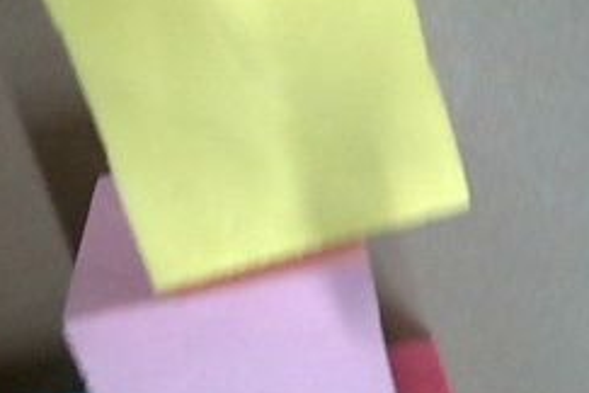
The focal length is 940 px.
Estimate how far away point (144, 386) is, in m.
0.181
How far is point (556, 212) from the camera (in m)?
0.237
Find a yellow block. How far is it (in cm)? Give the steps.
Pixel: (231, 1)
Opposite edges: (91, 101), (415, 10)
Apparent size = sqrt((415 - 91)**2 + (101 - 10)**2) = 337 px
Physical size ~ 5.4 cm
Distance from the camera = focal length * physical size / apparent size = 940 * 5.4 / 337 = 15.1 cm
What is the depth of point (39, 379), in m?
0.255
